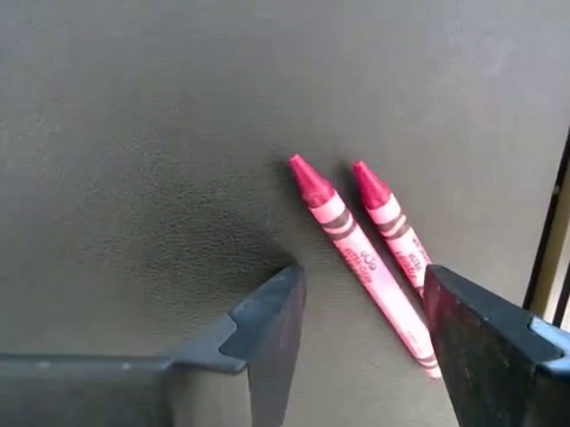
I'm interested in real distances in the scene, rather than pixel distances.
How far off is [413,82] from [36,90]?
0.09m

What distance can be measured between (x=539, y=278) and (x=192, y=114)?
13.9 centimetres

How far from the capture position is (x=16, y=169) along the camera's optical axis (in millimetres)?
82

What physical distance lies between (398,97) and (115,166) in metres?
0.07

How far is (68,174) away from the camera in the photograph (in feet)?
0.28

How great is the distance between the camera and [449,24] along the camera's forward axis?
0.331ft

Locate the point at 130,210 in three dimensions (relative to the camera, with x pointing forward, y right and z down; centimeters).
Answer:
(9.0, -3.5, -0.1)

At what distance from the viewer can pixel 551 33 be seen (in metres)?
0.11

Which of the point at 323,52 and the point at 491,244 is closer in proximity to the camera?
the point at 323,52

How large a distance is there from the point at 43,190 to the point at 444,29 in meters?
0.10

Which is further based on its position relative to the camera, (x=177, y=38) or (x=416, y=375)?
(x=416, y=375)

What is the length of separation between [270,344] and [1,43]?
2.98 inches

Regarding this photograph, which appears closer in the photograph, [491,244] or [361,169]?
[361,169]

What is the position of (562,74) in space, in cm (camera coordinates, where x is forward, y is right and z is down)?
(11.6, 8.9, -4.5)

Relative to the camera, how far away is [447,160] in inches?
4.39

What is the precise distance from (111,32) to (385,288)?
9.2 centimetres

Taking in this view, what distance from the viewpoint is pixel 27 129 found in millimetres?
81

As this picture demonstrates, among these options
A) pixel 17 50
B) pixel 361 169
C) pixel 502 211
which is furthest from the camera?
pixel 502 211

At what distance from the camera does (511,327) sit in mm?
63

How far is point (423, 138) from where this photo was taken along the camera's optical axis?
0.352 ft

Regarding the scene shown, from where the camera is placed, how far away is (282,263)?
10.4cm

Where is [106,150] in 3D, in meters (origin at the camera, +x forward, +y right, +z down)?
(0.085, -0.038, -0.014)

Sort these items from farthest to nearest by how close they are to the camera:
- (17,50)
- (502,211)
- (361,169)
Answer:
(502,211)
(361,169)
(17,50)
